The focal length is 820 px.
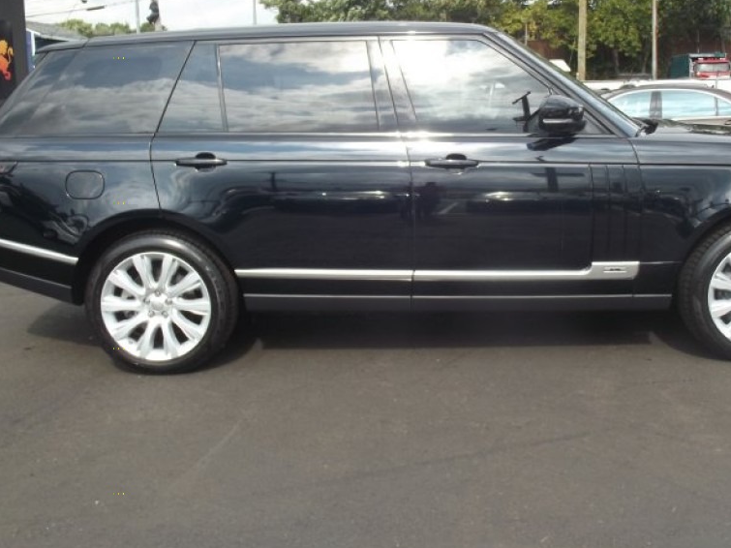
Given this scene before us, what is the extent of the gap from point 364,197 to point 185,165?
0.96 m

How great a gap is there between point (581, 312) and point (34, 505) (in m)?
3.17

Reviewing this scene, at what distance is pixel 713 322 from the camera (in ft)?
14.0

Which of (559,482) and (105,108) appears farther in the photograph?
(105,108)

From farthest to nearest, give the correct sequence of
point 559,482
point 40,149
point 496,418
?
1. point 40,149
2. point 496,418
3. point 559,482

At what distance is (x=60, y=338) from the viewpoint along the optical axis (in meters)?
5.30

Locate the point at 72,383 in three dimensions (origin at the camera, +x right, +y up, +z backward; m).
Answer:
(-1.55, -0.58, -4.50)

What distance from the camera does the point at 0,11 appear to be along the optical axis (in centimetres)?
1312

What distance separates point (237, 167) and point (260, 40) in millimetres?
753

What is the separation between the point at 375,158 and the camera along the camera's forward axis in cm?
425

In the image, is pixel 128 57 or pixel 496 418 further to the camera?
pixel 128 57

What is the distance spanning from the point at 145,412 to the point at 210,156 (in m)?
1.34

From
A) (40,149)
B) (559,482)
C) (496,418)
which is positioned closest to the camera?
(559,482)

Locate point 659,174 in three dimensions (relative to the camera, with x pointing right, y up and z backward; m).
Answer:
(1.52, 0.51, -4.15)

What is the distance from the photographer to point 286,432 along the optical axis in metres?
3.77

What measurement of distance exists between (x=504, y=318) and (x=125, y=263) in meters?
2.37

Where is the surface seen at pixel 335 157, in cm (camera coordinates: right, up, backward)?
(-16, 61, -427)

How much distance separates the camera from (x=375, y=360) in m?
4.63

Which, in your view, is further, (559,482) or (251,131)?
(251,131)

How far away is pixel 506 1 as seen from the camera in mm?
44598

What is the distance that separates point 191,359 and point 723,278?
287 cm

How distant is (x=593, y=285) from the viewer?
4.27 metres

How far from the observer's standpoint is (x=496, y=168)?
13.7ft
